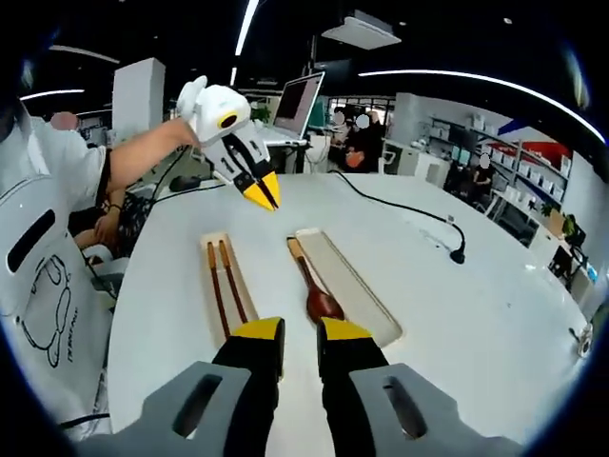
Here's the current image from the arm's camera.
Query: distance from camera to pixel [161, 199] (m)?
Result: It's 0.422 metres away.
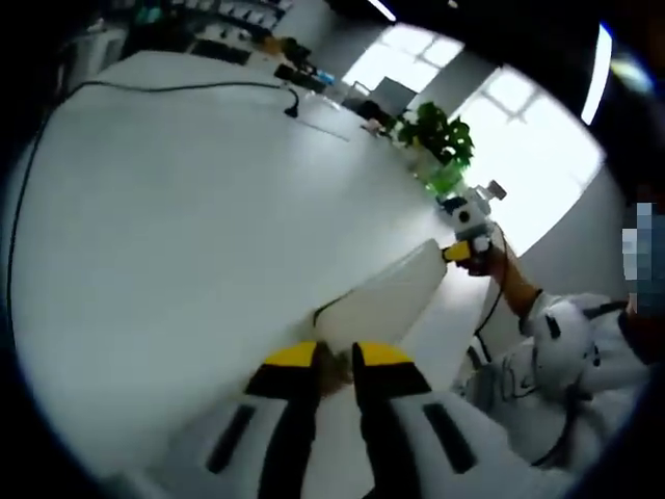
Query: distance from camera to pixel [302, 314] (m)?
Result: It's 0.157 metres away.
